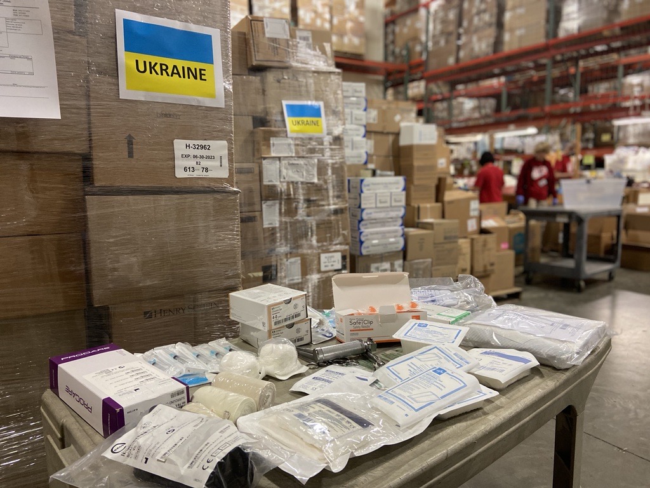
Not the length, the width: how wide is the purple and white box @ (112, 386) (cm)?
13.9 cm
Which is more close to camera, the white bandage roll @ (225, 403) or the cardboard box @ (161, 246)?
Going with the white bandage roll.
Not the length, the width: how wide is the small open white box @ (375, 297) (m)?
About 0.191 m across.
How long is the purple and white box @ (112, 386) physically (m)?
Roughly 0.215 m.
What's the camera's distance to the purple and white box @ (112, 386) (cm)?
The camera is 96.1 cm from the purple and white box @ (112, 386).
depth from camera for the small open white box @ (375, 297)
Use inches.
53.0 in from the camera.
